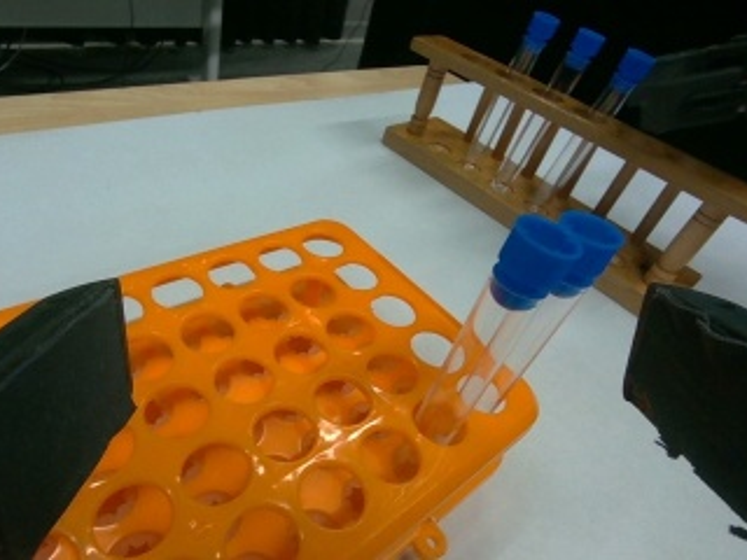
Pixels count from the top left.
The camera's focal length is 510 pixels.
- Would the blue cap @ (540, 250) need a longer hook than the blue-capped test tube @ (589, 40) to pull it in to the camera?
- no
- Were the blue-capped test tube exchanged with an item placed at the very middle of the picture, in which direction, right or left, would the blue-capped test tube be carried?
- left
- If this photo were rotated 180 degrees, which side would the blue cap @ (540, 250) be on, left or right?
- left
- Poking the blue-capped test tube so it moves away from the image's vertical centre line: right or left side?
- left
